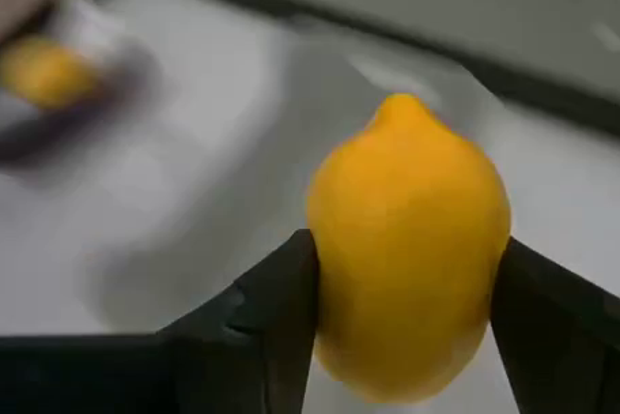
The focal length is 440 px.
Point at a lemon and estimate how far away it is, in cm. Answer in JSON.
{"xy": [408, 204], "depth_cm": 8.6}
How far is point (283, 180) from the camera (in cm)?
32.3
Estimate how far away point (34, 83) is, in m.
0.397
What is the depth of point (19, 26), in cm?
50.7
